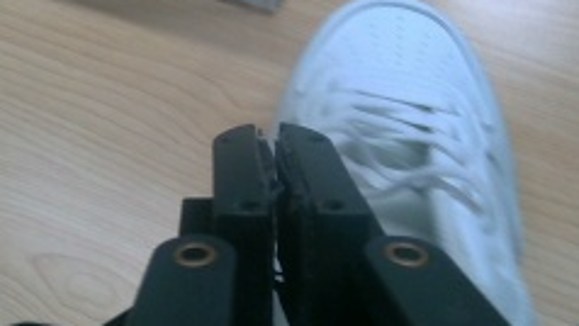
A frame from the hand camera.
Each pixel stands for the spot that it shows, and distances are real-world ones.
Distance (the spot at (139, 166), the spot at (156, 120))	3.0cm.
Distance (the spot at (117, 49), the spot at (551, 54))	25.0cm.
Distance (the spot at (164, 173), the spot at (526, 222))	17.0cm.
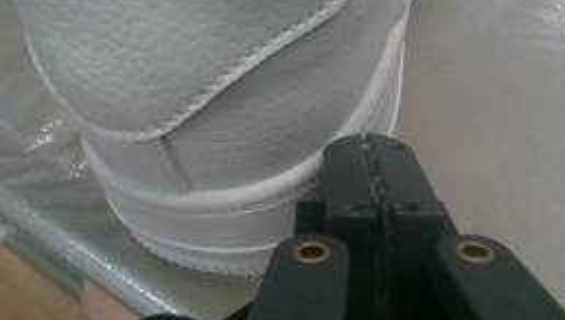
Distance (the spot at (550, 84), the spot at (467, 275))	12.1cm.
Distance (the spot at (25, 314), the spot at (430, 90))	31.5cm.
Distance (the spot at (128, 264), the spot at (62, 288))	26.7cm.
